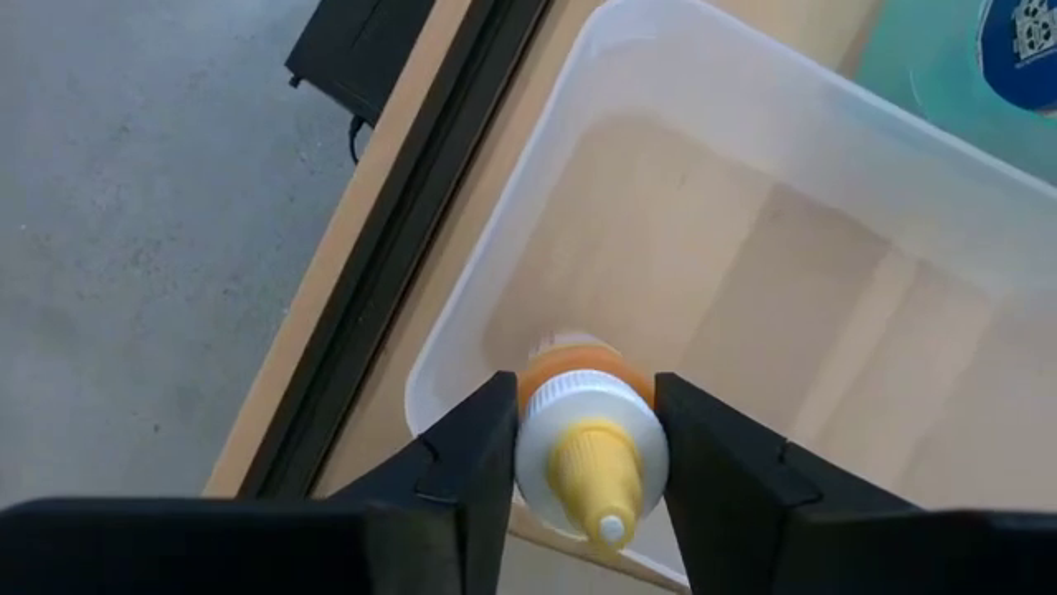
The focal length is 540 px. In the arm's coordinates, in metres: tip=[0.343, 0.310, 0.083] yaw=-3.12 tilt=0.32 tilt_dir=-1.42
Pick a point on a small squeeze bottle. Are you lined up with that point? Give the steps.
Small squeeze bottle: at (590, 458)
Going straight down, the gripper lands at: (582, 396)
Offset right in the image ≈ 0.000 m
Offset up in the image ≈ -0.005 m
Image right, in the arm's axes = (cos(yaw), sin(yaw)) = (cos(-3.12), sin(-3.12)) = (-1.000, -0.022)
Image up, in the arm's axes = (-sin(yaw), cos(yaw)) = (0.022, -1.000)
Move = offset right · image right + offset up · image up = 0.000 · (-1.000, -0.022) + (-0.005) · (0.022, -1.000) = (0.000, 0.005) m
Goal = tip + move = (0.343, 0.310) + (0.000, 0.005) = (0.343, 0.315) m
Length of the move = √(0.000² + 0.005²) = 0.005 m
Lined up (within 0.02 m)? 0.005 < 0.02, so yes
